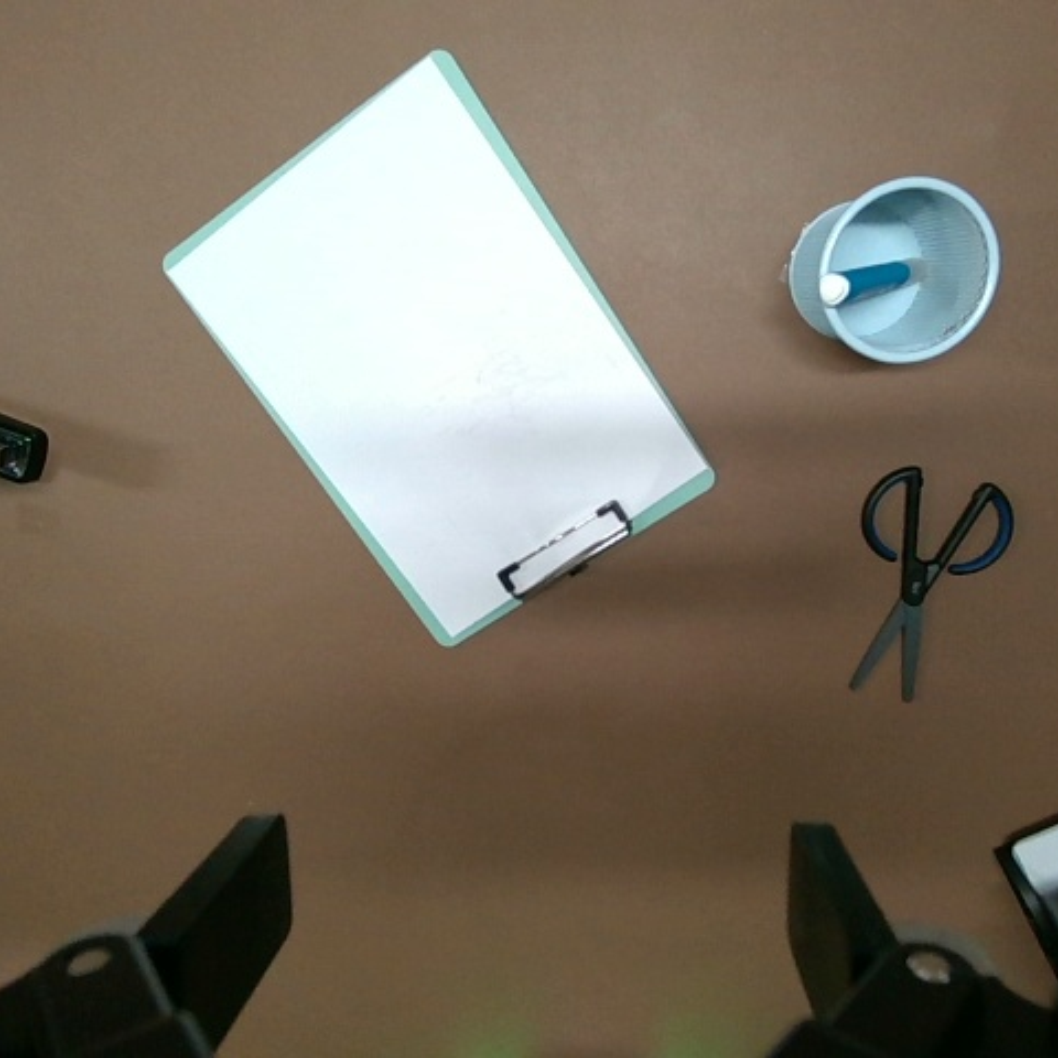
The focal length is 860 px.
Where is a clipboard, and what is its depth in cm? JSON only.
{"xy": [400, 296], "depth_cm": 53.2}
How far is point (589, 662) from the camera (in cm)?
59.4
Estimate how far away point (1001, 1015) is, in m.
0.10
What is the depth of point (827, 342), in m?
0.53
